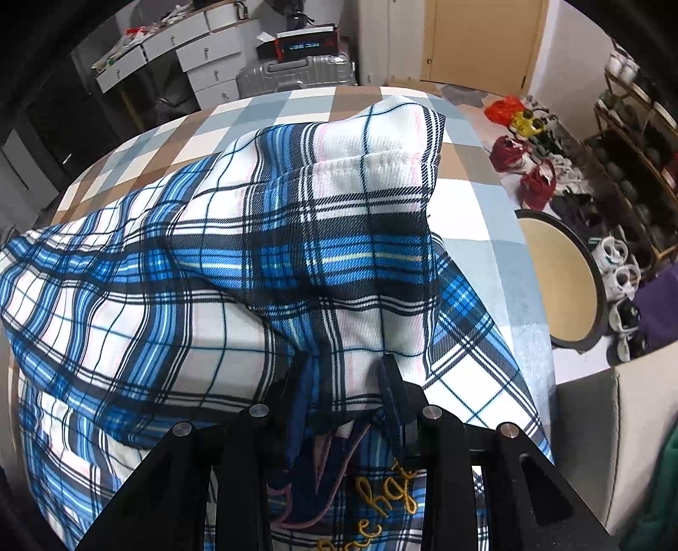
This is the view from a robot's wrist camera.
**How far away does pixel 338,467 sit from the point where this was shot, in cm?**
The camera is 9.5 centimeters from pixel 338,467.

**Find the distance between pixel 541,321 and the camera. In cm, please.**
Roughly 12.5 centimeters.

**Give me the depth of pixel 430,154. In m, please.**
The depth is 0.082 meters.

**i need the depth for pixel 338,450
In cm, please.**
Estimated at 9.8 centimeters.

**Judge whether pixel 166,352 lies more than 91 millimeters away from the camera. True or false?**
True.

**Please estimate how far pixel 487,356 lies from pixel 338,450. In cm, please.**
roughly 8.4 centimeters

